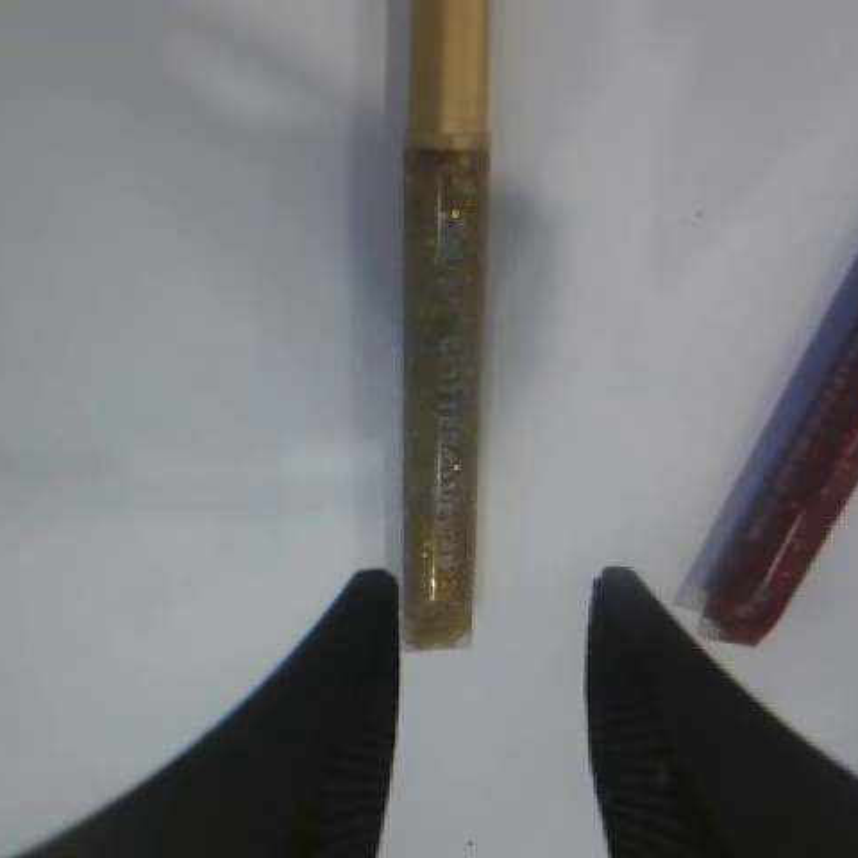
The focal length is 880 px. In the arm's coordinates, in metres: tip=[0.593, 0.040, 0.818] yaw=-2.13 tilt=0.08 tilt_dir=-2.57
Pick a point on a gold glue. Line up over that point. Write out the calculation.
Gold glue: pixel (444, 410)
Where the gripper would land: (474, 480)
Gap right in the image: about -0.005 m
Gap up in the image: about 0.014 m
Image right, in the arm's axes = (cos(yaw), sin(yaw)) = (cos(-2.13), sin(-2.13)) = (-0.531, -0.848)
Image up, in the arm's axes = (-sin(yaw), cos(yaw)) = (0.848, -0.531)
Move = gap right * image right + gap up * image up = -0.005 * (-0.531, -0.848) + 0.014 * (0.848, -0.531) = (0.015, -0.003) m
Goal = tip + move = (0.593, 0.040) + (0.015, -0.003) = (0.608, 0.037) m
Length of the move = sqrt(0.015^2 + (-0.003)^2) = 0.015 m
Already lined up (within 0.02 m)? 0.015 < 0.02, so yes
